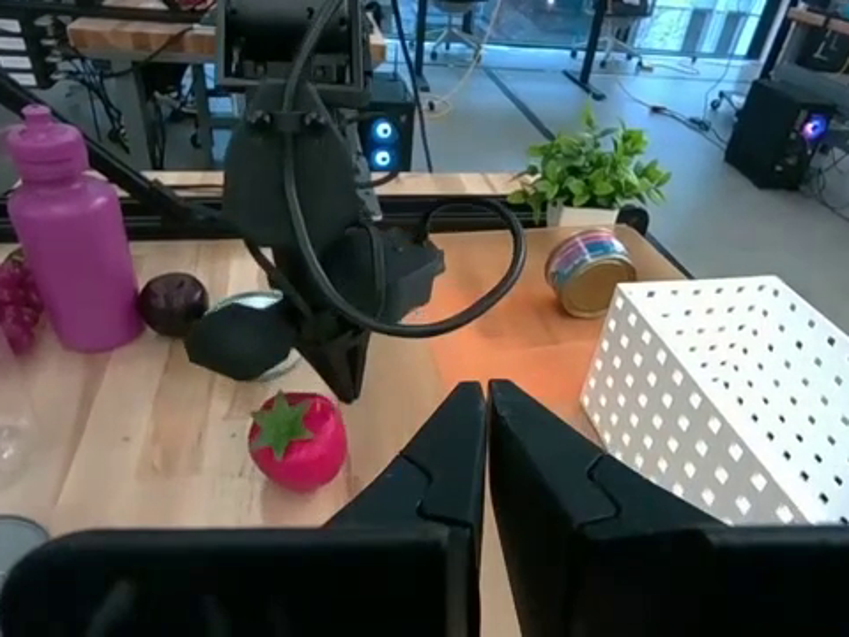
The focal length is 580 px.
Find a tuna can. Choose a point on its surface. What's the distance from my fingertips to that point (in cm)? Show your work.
Where the fingertips would meet: at (496, 412), depth ≈ 10.9 cm
Tuna can: at (588, 262), depth ≈ 55.4 cm
Ahead = object depth − fingertip depth = 55.4 − 10.9 = 44.5 cm
Right of the fingertips ≈ 13.1 cm
Down from the fingertips ≈ -6.8 cm
Total distance = √(ahead² + right² + down²) = √(44.5² + 13.1² + (-6.8)²) = 46.9 cm
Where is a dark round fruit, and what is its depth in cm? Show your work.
Position in the image: (174, 294)
Opposite edges: (149, 327), (193, 278)
Apparent span = √((193 − 149)² + (327 − 278)²) = 66 px
Physical span ≈ 5.5 cm
Depth = focal length × physical span / apparent span = 580 × 5.5 / 66 = 48.3 cm
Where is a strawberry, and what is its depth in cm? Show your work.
Position in the image: (296, 436)
Opposite edges: (248, 442), (345, 442)
Apparent span = 345 − 248 = 97 px
Physical span ≈ 6.2 cm
Depth = focal length × physical span / apparent span = 580 × 6.2 / 97 = 37.1 cm
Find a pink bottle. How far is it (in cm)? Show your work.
Position in the image: (64, 209)
Opposite edges: (25, 109), (118, 345)
Apparent span = √((118 − 25)² + (345 − 109)²) = 254 px
Physical span ≈ 19.4 cm
Depth = focal length × physical span / apparent span = 580 × 19.4 / 254 = 44.3 cm
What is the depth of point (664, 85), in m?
4.850
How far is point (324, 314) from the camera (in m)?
0.361
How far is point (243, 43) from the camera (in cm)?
30.3
